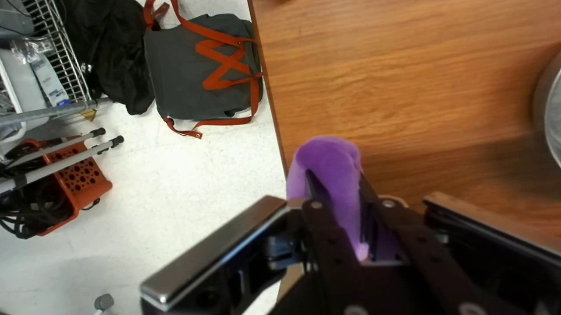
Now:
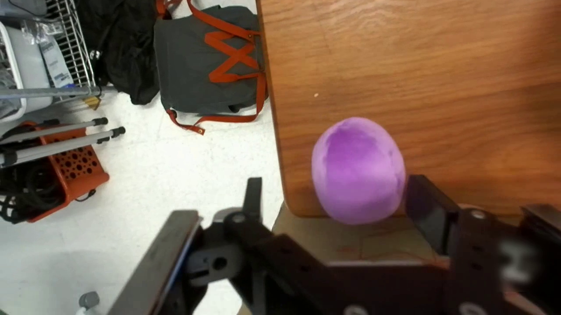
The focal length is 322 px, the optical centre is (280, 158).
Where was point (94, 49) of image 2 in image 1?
[85, 62]
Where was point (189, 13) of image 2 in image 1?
[177, 22]
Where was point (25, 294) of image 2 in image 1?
[40, 301]
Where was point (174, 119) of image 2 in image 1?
[172, 126]
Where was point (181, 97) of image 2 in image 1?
[177, 106]
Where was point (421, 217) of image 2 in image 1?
on the gripper
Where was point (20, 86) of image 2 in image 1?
[18, 108]
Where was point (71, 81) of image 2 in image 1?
[66, 97]
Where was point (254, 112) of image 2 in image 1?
[249, 114]
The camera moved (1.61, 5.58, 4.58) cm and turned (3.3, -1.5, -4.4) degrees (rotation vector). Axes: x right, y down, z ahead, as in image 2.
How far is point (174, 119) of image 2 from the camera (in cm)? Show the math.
In image 1: (172, 126)
Lens distortion: small
Corrected for the turn = (172, 126) rotated by (-3.3, 1.5, 4.4) degrees = (184, 137)
Disparity in y = 137 - 119 = 18 px
Pixels from centre = 137 - 158 = -21 px
Depth = (focal length * move down - pixels from centre * move ahead) / disparity = (322 * 5.58 - (-21) * 4.58) / 18 = (1796.76 - (-96.18)) / 18 = 1892.94 / 18 = 105.2 cm
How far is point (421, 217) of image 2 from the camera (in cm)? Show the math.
In image 1: it moves with the camera, so can't triangulate
Depth ≈ 15.4 cm
